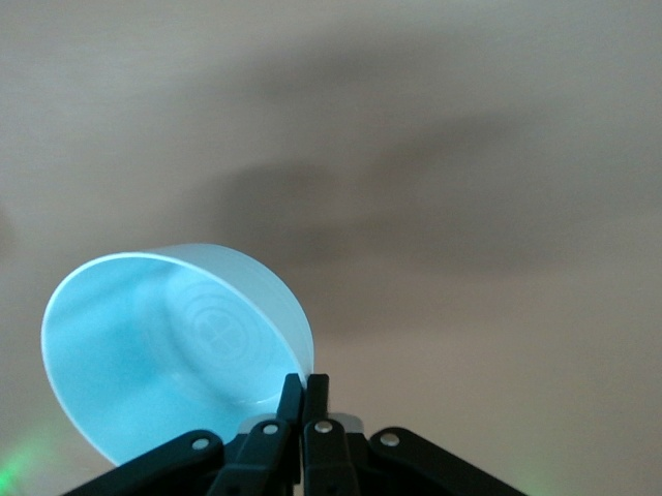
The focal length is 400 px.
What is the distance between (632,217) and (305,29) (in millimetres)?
241

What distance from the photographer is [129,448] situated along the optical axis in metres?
0.173

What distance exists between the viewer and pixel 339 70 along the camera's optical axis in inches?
9.95

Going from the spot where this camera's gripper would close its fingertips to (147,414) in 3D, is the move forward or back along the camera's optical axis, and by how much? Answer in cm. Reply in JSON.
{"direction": "forward", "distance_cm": 1.9}

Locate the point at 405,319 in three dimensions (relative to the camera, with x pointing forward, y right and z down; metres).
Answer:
(0.344, 0.062, 0.060)

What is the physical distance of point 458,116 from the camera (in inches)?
9.89

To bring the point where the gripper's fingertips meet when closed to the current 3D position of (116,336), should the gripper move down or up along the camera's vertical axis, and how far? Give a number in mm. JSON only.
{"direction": "up", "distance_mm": 20}

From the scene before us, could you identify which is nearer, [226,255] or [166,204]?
[226,255]

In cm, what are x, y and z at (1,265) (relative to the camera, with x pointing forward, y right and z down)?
(41.6, -34.9, 1.6)

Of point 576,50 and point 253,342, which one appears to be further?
point 576,50

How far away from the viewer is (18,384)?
50.6 centimetres

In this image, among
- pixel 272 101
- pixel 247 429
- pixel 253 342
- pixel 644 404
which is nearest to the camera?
pixel 247 429

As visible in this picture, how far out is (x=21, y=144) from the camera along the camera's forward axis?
1.093ft

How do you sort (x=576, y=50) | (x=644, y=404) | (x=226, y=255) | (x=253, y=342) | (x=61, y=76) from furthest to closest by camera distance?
(x=644, y=404) → (x=61, y=76) → (x=576, y=50) → (x=253, y=342) → (x=226, y=255)

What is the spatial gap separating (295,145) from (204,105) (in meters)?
0.071

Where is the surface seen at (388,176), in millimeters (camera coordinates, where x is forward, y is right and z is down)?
(281, 38, -52)

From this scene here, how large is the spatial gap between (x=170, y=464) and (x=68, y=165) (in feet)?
1.057

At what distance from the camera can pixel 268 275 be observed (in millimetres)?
161

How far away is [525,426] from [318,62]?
370mm

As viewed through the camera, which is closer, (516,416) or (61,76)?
(61,76)

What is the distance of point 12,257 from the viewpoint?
40.7 cm

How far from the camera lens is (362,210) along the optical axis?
0.299 m

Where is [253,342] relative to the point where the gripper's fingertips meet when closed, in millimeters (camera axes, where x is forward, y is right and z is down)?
(24, -27, -16)

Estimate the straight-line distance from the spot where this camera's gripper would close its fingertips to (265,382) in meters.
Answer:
0.037

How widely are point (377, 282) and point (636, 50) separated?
21.9cm

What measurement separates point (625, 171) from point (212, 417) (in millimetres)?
277

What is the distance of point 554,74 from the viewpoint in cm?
22.8
